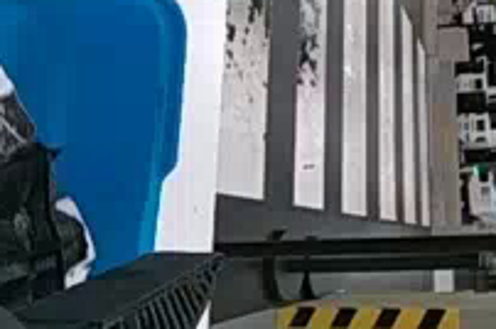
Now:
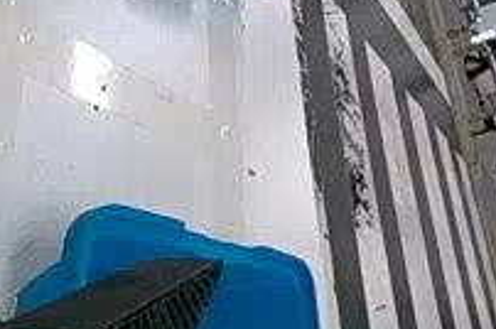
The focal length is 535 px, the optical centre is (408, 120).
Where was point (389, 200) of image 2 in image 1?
[338, 66]
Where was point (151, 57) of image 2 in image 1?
out of view
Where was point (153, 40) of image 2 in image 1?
out of view
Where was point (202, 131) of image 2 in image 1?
out of view
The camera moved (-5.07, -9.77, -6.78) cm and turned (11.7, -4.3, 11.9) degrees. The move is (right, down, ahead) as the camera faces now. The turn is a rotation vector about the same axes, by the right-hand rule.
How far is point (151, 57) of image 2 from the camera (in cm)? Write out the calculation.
Same point in image 1: out of view, so can't triangulate
Depth ≈ 47.6 cm
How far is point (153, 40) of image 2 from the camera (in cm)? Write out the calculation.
Same point in image 1: out of view, so can't triangulate
Depth ≈ 48.6 cm
